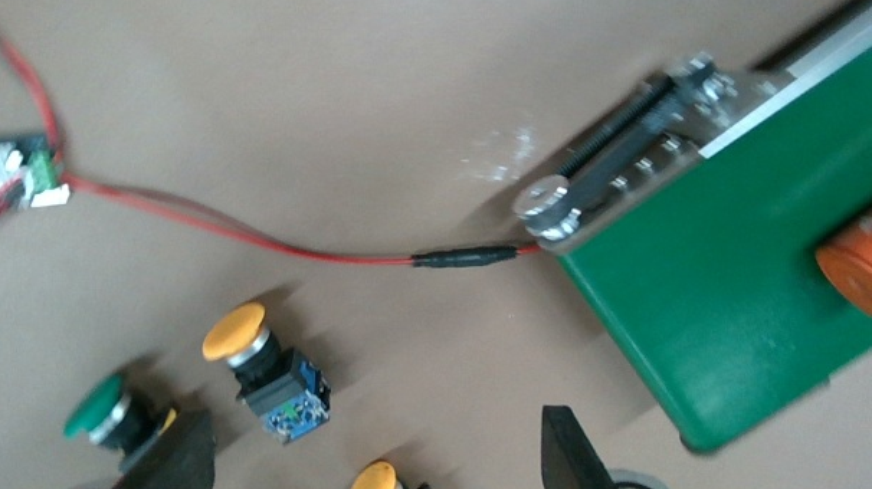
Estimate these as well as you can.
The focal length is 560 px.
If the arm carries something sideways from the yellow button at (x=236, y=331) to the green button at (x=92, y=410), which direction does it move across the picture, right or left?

Left.

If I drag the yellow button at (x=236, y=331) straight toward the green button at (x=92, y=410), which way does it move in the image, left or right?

Left.

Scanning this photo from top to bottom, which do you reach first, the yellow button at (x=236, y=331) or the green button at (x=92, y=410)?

The yellow button.

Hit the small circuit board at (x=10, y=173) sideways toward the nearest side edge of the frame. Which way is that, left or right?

Left.

